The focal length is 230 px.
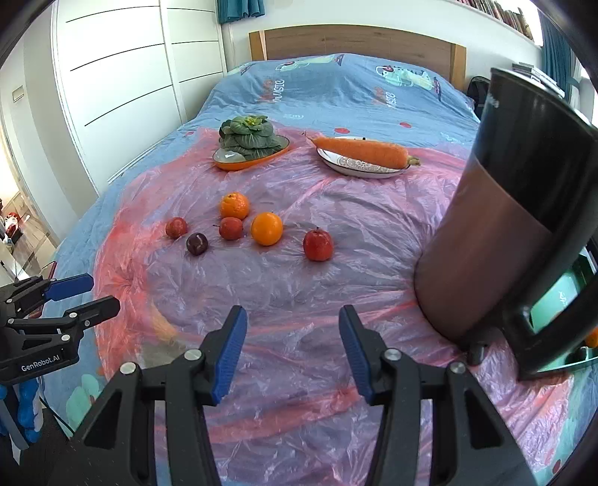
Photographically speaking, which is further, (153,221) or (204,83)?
(204,83)

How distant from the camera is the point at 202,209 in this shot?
13.49 inches

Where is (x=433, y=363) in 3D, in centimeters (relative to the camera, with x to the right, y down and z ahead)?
(12.7, 10.1, 16.0)

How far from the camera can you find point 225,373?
0.08m

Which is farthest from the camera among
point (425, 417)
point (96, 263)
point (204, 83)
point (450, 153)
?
point (204, 83)

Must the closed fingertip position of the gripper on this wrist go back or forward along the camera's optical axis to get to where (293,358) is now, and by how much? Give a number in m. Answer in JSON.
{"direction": "forward", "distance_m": 0.056}

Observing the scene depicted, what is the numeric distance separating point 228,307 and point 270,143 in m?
0.35

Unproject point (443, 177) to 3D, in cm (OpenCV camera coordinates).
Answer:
(26.3, -12.7, 32.1)

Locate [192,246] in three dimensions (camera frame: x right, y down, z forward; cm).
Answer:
(-12.7, -0.6, 27.7)

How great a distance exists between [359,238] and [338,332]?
0.395 feet

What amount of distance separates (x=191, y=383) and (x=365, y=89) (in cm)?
112.0

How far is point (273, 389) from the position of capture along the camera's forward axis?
6.55 inches

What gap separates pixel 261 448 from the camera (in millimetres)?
130

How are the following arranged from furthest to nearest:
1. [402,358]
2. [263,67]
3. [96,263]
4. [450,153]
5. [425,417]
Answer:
[263,67] → [450,153] → [96,263] → [425,417] → [402,358]

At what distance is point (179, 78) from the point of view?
0.98 m

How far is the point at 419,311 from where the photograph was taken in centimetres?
20.8

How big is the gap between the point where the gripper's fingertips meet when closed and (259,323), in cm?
9.4

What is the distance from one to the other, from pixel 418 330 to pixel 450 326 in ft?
0.11

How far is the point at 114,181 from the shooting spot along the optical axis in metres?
0.53

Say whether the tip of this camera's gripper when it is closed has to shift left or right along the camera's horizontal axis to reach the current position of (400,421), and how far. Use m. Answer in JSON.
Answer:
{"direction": "right", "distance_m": 0.028}

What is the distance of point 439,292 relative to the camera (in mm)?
184

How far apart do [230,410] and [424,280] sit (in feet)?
0.73

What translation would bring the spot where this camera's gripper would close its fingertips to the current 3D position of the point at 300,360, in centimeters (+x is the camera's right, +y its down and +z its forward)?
(0.7, 5.8, 5.4)

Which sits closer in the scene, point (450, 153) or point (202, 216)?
point (202, 216)

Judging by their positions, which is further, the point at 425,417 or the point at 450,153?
the point at 450,153

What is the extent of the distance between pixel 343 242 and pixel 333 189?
0.11 m

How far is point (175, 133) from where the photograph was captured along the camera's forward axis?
732 millimetres
